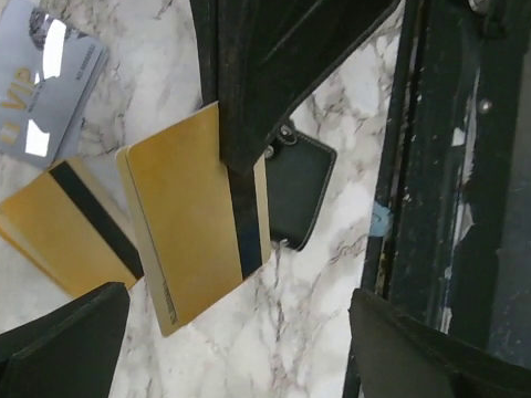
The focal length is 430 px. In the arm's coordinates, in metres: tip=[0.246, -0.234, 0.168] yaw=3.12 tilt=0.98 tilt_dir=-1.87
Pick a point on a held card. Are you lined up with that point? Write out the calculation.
Held card: pixel (186, 219)
Going straight down, the gripper lands at: (213, 296)
Offset right in the picture ≈ -0.017 m
Offset up in the picture ≈ 0.027 m
Picture right, in the arm's axes = (cos(yaw), sin(yaw)) = (cos(3.12), sin(3.12)) = (-1.000, 0.022)
Picture up, in the arm's axes = (-sin(yaw), cos(yaw)) = (-0.022, -1.000)
Move = offset right × picture right + offset up × picture up = -0.017 × (-1.000, 0.022) + 0.027 × (-0.022, -1.000) = (0.016, -0.027) m
New position = tip + move = (0.246, -0.234) + (0.016, -0.027) = (0.262, -0.261) m
Length of the move = √(0.016² + (-0.027)²) = 0.031 m
Lined up (within 0.02 m)? 0.031 ≥ 0.02, so no
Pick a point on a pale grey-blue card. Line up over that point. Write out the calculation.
Pale grey-blue card: pixel (29, 81)
Going straight down, the gripper lands at: (213, 296)
Offset right in the picture ≈ -0.079 m
Offset up in the picture ≈ 0.120 m
Picture right, in the arm's axes = (cos(yaw), sin(yaw)) = (cos(3.12), sin(3.12)) = (-1.000, 0.022)
Picture up, in the arm's axes = (-sin(yaw), cos(yaw)) = (-0.022, -1.000)
Move = offset right × picture right + offset up × picture up = -0.079 × (-1.000, 0.022) + 0.120 × (-0.022, -1.000) = (0.076, -0.122) m
New position = tip + move = (0.246, -0.234) + (0.076, -0.122) = (0.322, -0.356) m
Length of the move = √(0.076² + (-0.122)²) = 0.144 m
Already lined up (within 0.02 m)? 0.144 ≥ 0.02, so no
